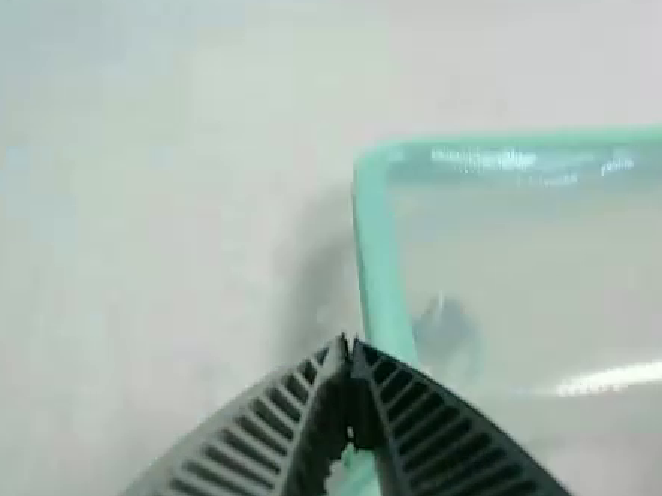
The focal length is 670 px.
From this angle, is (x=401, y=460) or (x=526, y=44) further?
(x=526, y=44)

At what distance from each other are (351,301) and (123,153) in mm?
154

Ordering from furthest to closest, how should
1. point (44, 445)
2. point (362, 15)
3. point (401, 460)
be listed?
point (362, 15), point (44, 445), point (401, 460)

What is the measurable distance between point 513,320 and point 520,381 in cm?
2.5

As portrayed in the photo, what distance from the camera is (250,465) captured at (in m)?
0.098

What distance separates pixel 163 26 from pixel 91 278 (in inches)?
7.66

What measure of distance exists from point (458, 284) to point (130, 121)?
200 millimetres

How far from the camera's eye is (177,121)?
35.3 cm

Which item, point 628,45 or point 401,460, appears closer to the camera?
point 401,460

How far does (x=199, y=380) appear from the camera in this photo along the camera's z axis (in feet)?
0.820

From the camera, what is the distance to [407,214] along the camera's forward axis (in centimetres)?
28.0

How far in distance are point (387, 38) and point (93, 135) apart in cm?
16.3

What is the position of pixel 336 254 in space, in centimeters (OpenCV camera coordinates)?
(0.2, 0.3, 27.6)

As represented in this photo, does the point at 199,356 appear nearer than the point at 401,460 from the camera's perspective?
No

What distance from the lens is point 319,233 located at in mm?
285

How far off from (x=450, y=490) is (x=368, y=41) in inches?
12.21

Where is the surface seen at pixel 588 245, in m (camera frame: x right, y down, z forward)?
(0.100, -0.001, 0.257)

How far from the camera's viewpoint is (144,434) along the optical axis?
24.2cm

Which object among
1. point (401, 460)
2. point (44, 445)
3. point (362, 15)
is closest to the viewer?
point (401, 460)

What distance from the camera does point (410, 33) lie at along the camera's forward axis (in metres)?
0.364

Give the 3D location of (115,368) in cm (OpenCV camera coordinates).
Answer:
(-7.9, 4.4, 26.1)

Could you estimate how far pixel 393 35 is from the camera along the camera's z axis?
36.6cm

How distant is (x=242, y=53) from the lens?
15.06 inches
